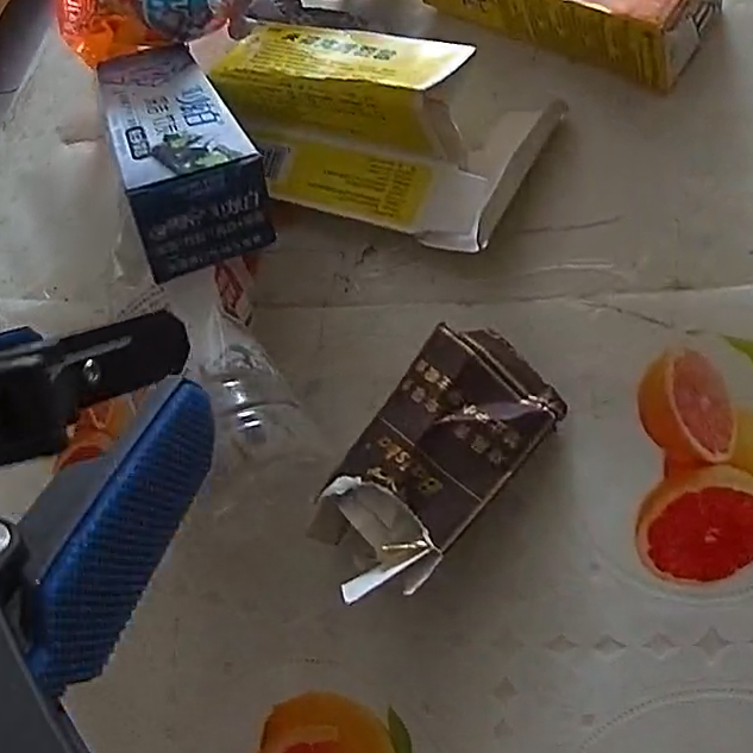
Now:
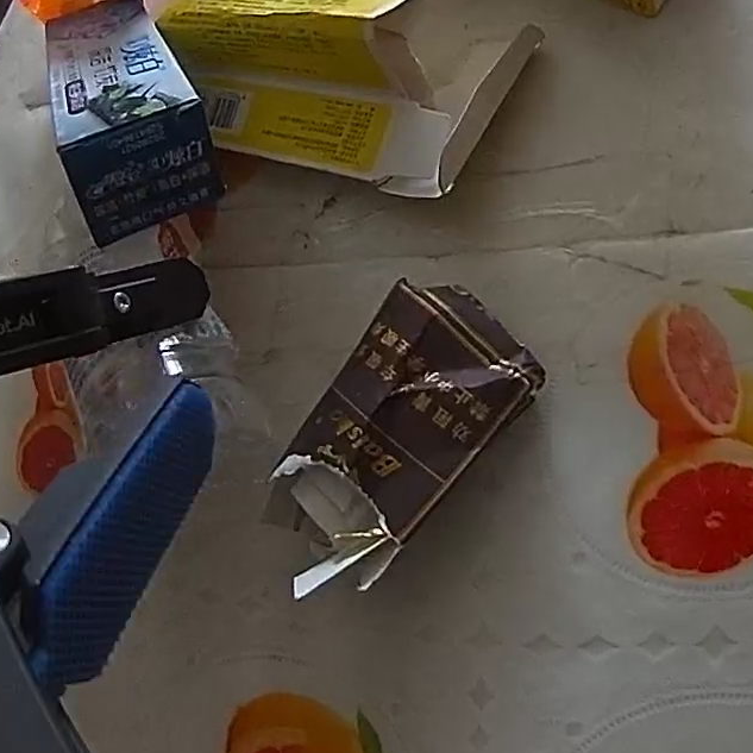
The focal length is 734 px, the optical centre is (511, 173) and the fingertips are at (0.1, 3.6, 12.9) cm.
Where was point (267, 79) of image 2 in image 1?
[312, 135]
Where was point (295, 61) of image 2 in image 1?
[342, 121]
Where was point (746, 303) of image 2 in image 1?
[742, 350]
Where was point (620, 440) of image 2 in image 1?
[630, 467]
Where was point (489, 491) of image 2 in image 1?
[515, 511]
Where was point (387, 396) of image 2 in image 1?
[431, 426]
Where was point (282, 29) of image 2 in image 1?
[334, 92]
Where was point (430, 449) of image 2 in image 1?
[468, 472]
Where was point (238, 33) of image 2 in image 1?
[290, 93]
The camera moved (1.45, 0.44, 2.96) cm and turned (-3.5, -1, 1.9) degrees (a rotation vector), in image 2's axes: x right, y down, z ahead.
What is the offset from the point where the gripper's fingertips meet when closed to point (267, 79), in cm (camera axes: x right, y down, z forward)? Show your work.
In image 1: (312, 135)
Lens distortion: too large to triangulate
Depth by eye: about 25.6 cm
Right of the camera: about -8.9 cm
Down from the camera: about -3.4 cm
Offset = (right, down, depth) - fingertips = (-8.9, -3.4, 25.6) - (0.1, 3.6, 12.9) = (-9.0, -7.0, 12.7) cm
Between the fingers? no
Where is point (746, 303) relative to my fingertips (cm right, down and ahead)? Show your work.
In image 1: (742, 350)
Lens distortion: too large to triangulate
Depth by eye: about 19.7 cm
Right of the camera: about 6.6 cm
Down from the camera: about 3.7 cm
Offset = (right, down, depth) - fingertips = (6.6, 3.7, 19.7) - (0.1, 3.6, 12.9) = (6.5, 0.1, 6.8) cm
Between the fingers? no
